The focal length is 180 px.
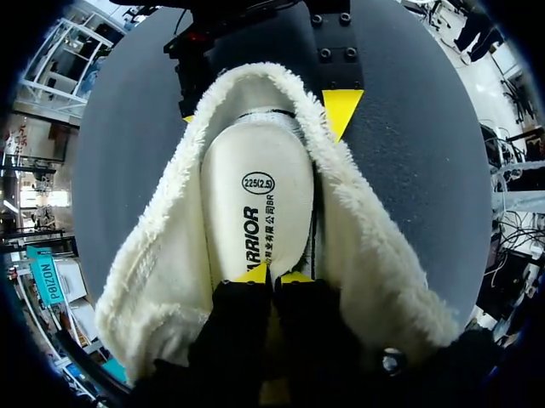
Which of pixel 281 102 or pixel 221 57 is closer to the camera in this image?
pixel 281 102

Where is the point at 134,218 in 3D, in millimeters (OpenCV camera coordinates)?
(-142, 18, 143)

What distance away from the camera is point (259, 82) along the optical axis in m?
0.07

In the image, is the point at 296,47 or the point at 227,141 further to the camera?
the point at 296,47

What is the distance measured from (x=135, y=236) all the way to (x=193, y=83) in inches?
4.04

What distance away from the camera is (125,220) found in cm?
14.8

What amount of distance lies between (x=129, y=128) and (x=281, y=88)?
0.623ft

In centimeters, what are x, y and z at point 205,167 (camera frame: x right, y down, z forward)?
(-3.3, -1.5, 8.1)

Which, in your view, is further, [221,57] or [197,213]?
[221,57]

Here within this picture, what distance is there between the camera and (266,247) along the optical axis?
91mm

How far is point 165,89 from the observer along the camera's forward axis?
0.444 feet

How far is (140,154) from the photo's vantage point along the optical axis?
141 mm

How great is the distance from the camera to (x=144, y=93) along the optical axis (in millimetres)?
144

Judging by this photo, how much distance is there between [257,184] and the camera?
0.264 feet

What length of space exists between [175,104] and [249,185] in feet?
0.41

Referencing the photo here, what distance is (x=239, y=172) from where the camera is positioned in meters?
0.08

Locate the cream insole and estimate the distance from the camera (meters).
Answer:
(256, 195), 0.082 meters

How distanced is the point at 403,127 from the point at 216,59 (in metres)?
0.17
